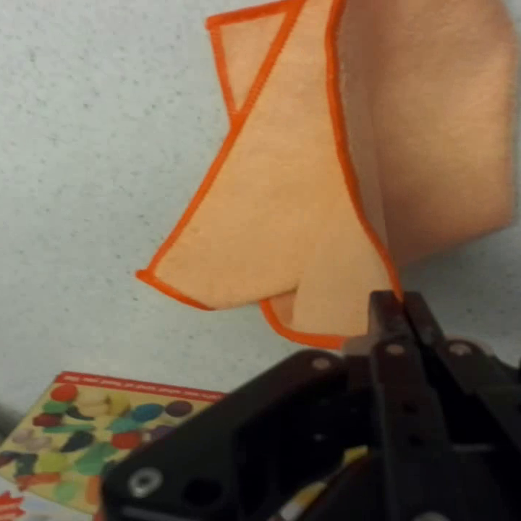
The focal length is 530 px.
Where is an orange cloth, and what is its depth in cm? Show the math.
Pixel: (396, 189)
Edge pixels: (211, 167), (512, 177)
Size in the image = sqrt((512 - 211)^2 + (177 - 167)^2) = 301 px
Physical size: about 14.9 cm
Depth = focal length * physical size / size in the image = 530 * 14.9 / 301 = 26.2 cm
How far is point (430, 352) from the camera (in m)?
0.131
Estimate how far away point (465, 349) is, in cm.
12.8
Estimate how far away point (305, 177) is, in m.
0.259
